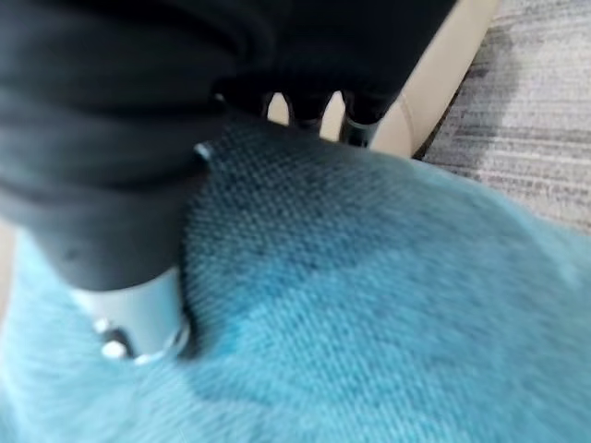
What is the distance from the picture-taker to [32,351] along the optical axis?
8.5cm

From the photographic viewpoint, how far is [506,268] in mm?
101

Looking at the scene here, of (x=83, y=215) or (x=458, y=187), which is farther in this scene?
(x=458, y=187)

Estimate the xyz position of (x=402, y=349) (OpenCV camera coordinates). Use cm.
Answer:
(3.5, 3.3, 8.5)

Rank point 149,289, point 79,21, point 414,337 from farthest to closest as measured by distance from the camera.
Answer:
point 414,337 → point 149,289 → point 79,21

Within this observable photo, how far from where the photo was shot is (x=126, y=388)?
81 millimetres

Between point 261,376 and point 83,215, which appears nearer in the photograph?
point 83,215

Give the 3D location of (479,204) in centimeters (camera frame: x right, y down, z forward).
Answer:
(7.4, -1.2, 10.9)

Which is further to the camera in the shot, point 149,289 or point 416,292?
point 416,292

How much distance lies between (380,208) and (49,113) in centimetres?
8.3

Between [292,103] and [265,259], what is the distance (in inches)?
2.71

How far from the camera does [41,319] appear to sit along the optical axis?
85mm

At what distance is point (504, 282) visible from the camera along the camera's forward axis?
0.099 meters

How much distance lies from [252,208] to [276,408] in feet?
0.189

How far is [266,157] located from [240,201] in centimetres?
1.7

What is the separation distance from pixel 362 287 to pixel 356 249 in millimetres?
11

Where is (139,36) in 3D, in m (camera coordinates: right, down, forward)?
(-0.020, -0.028, 0.041)

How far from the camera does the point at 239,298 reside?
8.1 cm

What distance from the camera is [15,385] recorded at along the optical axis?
0.092 meters

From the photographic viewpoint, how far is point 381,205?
9.4cm

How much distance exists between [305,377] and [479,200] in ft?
0.298

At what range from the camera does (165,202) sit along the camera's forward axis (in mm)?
58

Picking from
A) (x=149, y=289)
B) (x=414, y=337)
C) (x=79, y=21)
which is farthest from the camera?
(x=414, y=337)
